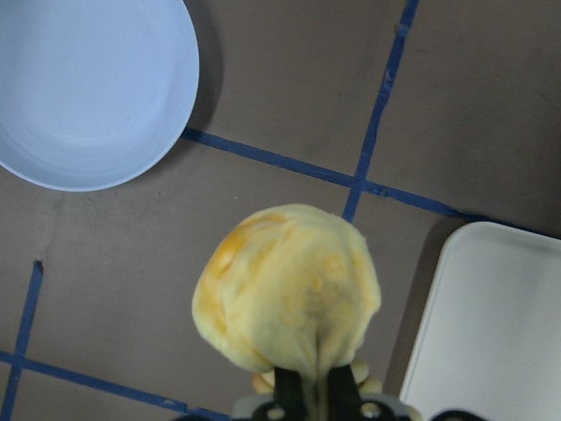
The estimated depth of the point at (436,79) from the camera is 37.9 centimeters.
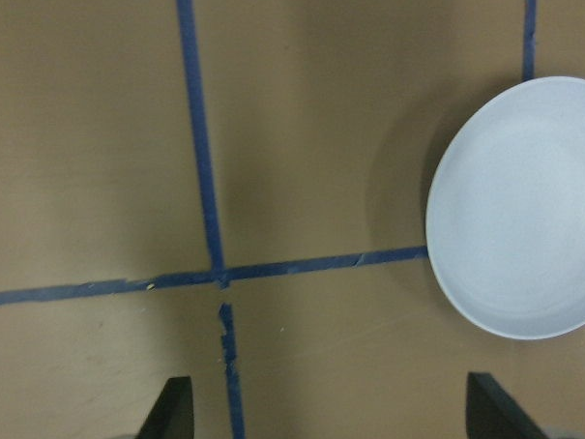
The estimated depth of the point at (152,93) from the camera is 28.6 centimeters.
